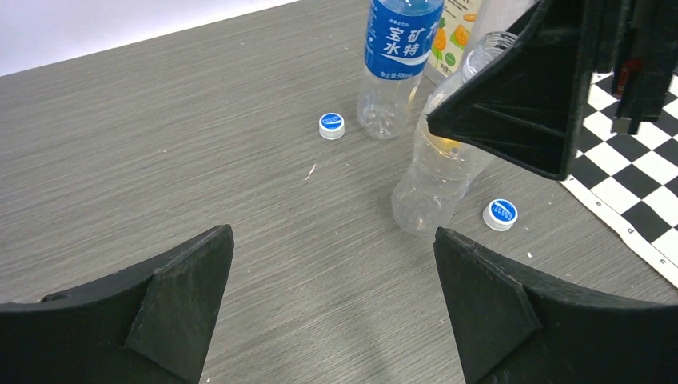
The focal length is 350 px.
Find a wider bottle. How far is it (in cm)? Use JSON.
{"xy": [403, 20], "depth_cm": 27.4}
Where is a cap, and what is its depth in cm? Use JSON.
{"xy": [330, 122], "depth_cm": 40.8}
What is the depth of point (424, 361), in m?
0.288
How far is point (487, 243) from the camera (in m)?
0.344
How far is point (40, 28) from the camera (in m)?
0.465
